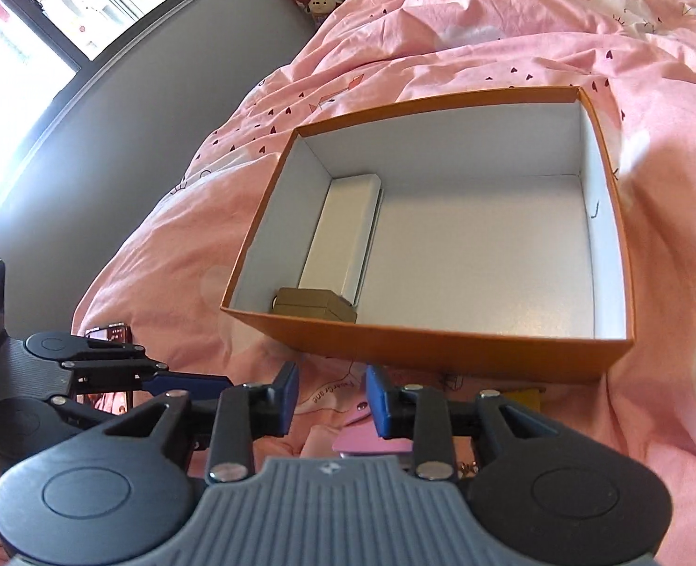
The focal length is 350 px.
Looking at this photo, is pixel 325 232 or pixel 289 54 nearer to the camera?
pixel 325 232

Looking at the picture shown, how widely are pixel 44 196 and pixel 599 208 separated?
4.897ft

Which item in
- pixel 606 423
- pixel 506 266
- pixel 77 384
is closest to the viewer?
pixel 77 384

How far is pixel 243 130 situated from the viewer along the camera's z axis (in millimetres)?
573

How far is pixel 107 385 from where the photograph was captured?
16.8 centimetres

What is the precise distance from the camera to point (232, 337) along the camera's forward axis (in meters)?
0.357

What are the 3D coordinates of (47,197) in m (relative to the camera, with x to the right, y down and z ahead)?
(-1.098, -0.322, 0.904)

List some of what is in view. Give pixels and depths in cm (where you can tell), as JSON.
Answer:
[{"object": "small brown box", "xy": [316, 303], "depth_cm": 31.4}, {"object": "white flat box", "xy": [344, 234], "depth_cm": 37.3}, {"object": "window", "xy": [21, 56]}]

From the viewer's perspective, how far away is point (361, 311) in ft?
1.157

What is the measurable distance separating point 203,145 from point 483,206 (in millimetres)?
524

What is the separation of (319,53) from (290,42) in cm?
136.5

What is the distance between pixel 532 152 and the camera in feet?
0.979

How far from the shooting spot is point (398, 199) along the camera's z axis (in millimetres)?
394

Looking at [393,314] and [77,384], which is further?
[393,314]

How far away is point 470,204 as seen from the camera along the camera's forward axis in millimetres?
350

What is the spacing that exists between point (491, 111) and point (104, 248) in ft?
4.580

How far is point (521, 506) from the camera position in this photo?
45 mm

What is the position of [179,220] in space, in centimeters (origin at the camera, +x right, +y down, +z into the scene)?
(-20.6, -7.7, 39.0)
